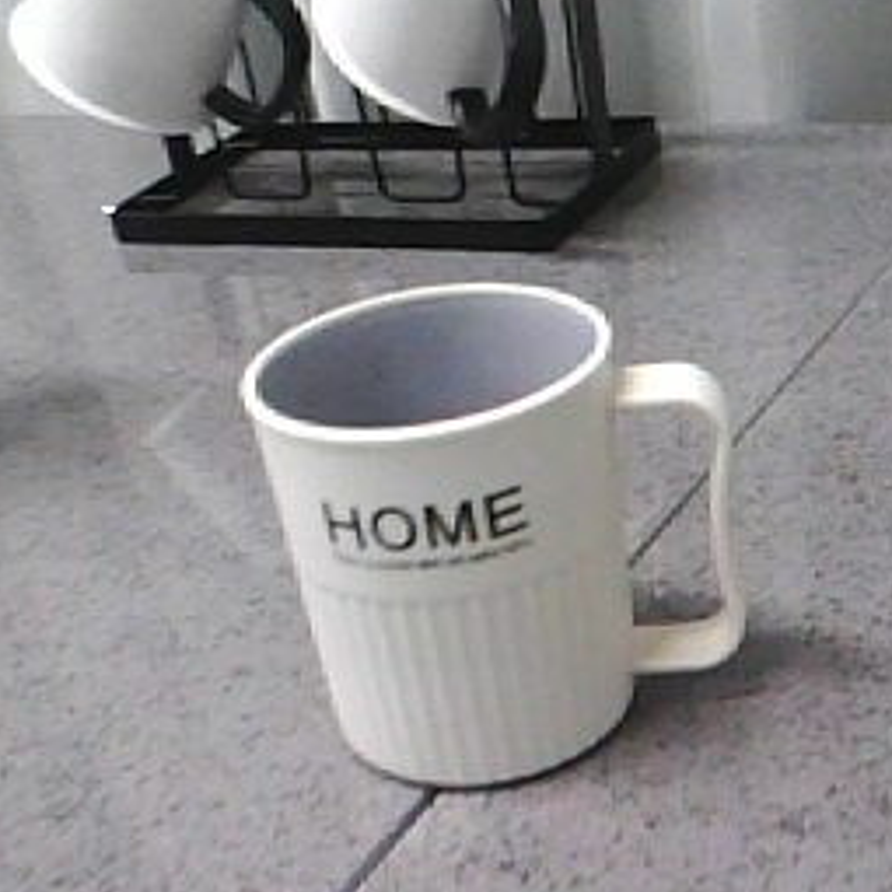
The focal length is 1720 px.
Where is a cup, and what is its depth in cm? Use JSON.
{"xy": [439, 452], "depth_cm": 34.7}
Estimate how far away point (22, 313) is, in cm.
73.2
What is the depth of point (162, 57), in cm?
70.8
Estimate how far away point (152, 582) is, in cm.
51.8
